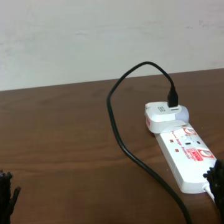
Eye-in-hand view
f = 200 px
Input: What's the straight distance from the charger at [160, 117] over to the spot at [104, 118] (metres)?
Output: It comes to 0.132 metres.
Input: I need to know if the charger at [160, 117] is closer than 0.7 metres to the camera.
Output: yes
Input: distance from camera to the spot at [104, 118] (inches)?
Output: 17.1 inches from the camera.
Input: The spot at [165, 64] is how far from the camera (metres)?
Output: Roughly 0.610 metres.
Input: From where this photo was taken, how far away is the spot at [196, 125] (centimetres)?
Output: Roughly 39.7 centimetres.
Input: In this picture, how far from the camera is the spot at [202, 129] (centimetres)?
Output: Close to 38.5 centimetres.
